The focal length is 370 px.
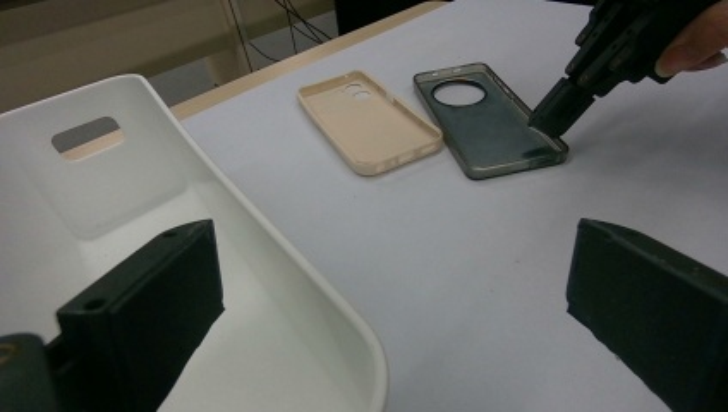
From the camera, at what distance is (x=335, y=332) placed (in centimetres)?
12.3

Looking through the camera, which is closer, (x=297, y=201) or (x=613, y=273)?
(x=613, y=273)

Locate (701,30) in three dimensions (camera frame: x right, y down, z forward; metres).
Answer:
(0.179, -0.093, 0.196)

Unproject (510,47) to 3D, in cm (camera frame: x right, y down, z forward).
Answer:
(17.7, -19.1, 44.5)

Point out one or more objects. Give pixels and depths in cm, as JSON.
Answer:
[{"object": "bin", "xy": [258, 224], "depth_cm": 13.1}, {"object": "grey case", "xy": [490, 129], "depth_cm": 32.1}, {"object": "beige case", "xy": [370, 124], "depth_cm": 35.1}]

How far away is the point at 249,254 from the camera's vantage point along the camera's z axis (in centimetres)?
21.0

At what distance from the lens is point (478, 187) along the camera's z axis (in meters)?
0.274

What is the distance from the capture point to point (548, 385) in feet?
0.558

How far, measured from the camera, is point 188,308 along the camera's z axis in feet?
0.248

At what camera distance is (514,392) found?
169mm

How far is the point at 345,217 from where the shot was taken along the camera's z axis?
0.265m

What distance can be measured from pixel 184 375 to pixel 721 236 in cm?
31.4

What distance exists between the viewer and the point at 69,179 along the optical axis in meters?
0.233

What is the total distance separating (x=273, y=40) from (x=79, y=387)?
2227 millimetres

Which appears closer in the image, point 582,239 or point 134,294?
point 134,294

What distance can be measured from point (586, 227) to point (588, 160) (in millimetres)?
235

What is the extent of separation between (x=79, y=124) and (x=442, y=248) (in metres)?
0.242

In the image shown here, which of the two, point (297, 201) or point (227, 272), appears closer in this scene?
point (227, 272)
